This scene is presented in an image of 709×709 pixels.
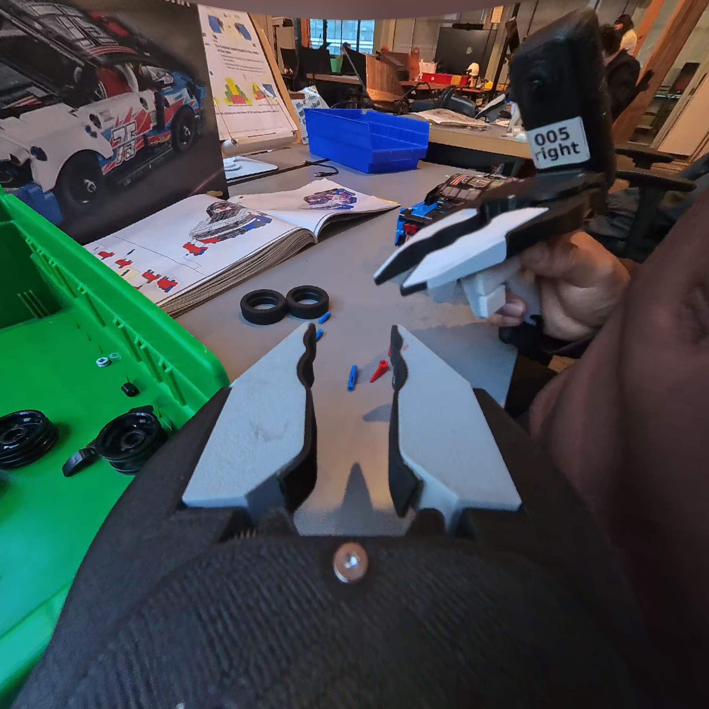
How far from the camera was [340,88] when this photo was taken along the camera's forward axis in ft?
10.407

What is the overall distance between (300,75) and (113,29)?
14.289ft

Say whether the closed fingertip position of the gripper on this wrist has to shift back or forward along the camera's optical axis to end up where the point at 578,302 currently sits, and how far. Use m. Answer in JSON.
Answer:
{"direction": "forward", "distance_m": 0.075}

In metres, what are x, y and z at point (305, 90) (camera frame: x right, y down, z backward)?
(-0.455, -2.470, -2.784)

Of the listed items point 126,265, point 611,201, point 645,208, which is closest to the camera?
point 126,265

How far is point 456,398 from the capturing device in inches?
3.50

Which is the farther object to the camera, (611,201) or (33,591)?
(611,201)

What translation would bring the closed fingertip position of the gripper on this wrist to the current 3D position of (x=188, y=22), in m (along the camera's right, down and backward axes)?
(-0.201, -0.388, -0.209)

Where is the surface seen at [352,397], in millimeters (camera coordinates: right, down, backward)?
(-2, 33, -228)

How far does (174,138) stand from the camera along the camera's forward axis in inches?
15.85

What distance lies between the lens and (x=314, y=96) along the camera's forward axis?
2.888 metres

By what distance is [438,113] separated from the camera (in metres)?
0.902

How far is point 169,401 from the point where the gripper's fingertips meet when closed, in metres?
0.121

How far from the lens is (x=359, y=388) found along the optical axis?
23.5cm

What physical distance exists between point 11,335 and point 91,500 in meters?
0.188

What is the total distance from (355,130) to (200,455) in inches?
33.45

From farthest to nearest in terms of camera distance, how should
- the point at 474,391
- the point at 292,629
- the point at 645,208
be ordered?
the point at 645,208 > the point at 474,391 > the point at 292,629

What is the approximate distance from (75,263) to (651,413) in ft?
0.948

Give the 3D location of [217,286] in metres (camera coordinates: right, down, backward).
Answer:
(-0.142, -0.071, -0.309)

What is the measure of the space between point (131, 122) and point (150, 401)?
0.370m

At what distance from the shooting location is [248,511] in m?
0.063

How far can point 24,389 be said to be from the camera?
8.17 inches

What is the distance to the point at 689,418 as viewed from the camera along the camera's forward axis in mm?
110

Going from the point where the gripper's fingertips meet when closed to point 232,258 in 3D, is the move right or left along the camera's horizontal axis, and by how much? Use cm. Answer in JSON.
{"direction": "left", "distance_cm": 13.5}

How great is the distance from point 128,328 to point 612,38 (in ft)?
9.365

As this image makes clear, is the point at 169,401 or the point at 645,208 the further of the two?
the point at 645,208

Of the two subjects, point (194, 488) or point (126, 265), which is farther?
point (126, 265)
